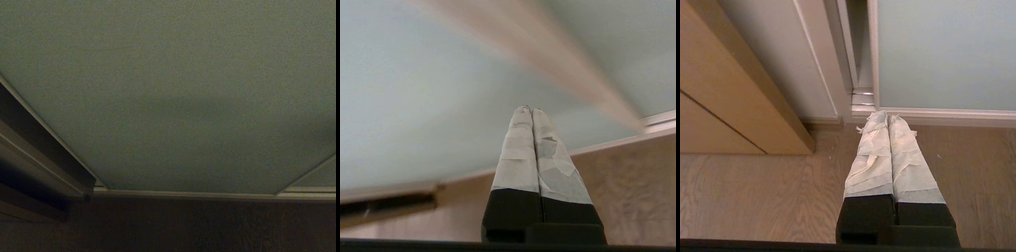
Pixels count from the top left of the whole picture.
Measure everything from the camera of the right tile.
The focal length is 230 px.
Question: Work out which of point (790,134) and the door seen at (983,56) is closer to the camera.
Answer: The door seen at (983,56).

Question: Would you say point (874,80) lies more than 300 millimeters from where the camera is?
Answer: Yes.

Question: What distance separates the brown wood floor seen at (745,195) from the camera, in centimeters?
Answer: Around 74.8 centimeters.

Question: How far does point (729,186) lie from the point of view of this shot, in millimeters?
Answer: Around 769 millimeters.

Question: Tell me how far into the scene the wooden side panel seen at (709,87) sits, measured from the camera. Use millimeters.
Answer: Around 438 millimeters.

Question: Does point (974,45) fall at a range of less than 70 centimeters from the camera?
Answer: Yes.

